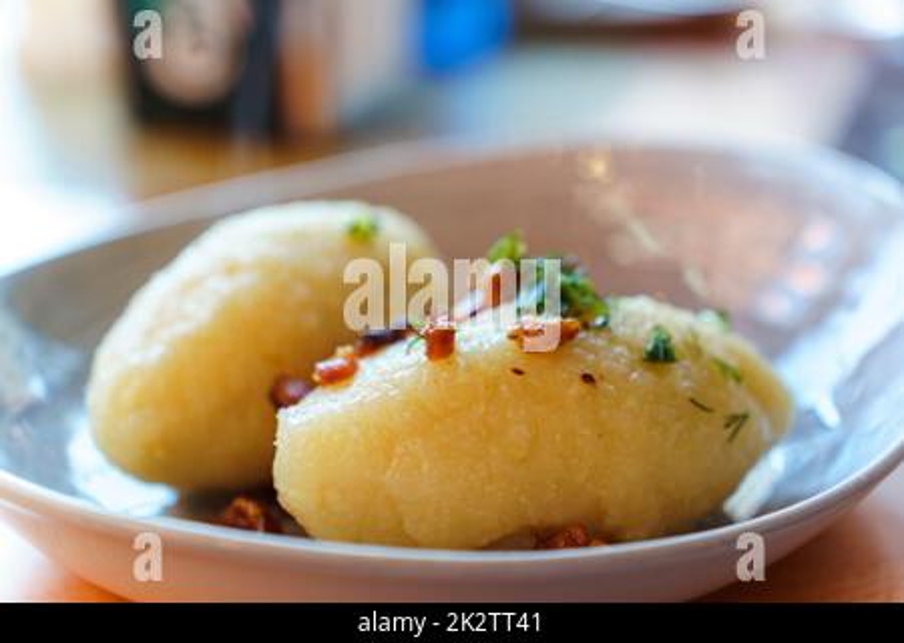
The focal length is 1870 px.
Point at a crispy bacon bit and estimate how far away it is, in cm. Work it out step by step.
Location: (545, 328)
Edge pixels: (509, 330), (579, 328)
Span in the image = √((579 − 509)² + (330 − 328)²) = 70 px
True span ≈ 1.5 cm
Depth = focal length × true span ÷ span in the image = 1870 × 1.5 ÷ 70 = 40.1 cm
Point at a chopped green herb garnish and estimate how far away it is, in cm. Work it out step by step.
Location: (569, 284)
Edge pixels: (493, 244), (607, 320)
Span in the image = √((607 − 493)² + (320 − 244)²) = 137 px
True span ≈ 3.1 cm
Depth = focal length × true span ÷ span in the image = 1870 × 3.1 ÷ 137 = 42.3 cm
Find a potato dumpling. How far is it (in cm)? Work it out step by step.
Location: (531, 435)
Edge pixels: (274, 471), (788, 402)
Span in the image = √((788 − 274)² + (471 − 402)²) = 519 px
True span ≈ 10.7 cm
Depth = focal length × true span ÷ span in the image = 1870 × 10.7 ÷ 519 = 38.6 cm
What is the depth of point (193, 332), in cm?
43.6
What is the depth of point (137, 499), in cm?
43.1
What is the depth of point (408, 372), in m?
0.39
